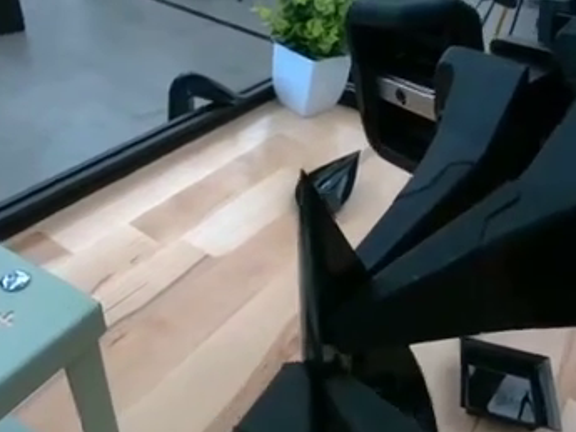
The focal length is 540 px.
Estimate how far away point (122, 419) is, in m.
0.316
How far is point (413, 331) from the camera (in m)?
0.125
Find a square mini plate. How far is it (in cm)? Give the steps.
Pixel: (508, 381)
Edge pixels: (461, 374), (555, 397)
Size in the image = √((555 − 461)² + (397 − 374)²) = 97 px
Actual size ≈ 6.0 cm
Distance = focal length × actual size / size in the image = 540 × 6.0 / 97 = 33.4 cm
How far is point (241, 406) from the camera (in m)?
0.332
